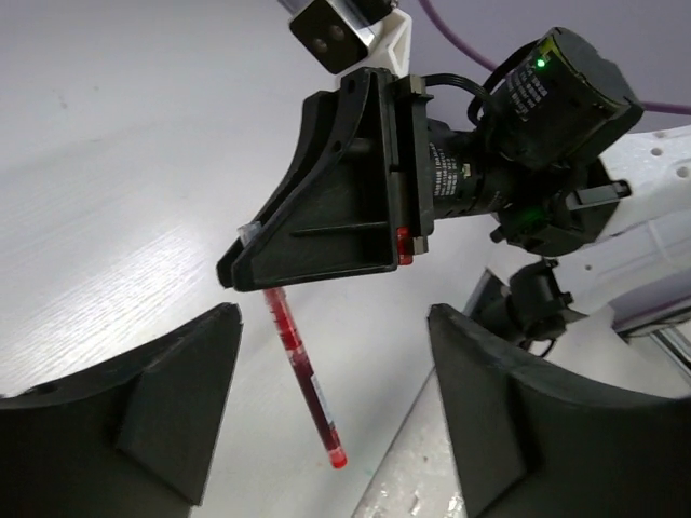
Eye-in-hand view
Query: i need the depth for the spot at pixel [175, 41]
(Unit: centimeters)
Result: about 57 cm
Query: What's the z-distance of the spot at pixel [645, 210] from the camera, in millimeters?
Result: about 311 mm
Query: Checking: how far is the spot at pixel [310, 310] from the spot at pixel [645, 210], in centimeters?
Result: about 33 cm
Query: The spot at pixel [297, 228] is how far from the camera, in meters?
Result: about 0.21 m
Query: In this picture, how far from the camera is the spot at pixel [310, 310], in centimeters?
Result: about 48 cm
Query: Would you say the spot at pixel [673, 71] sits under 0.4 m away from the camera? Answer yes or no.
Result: no
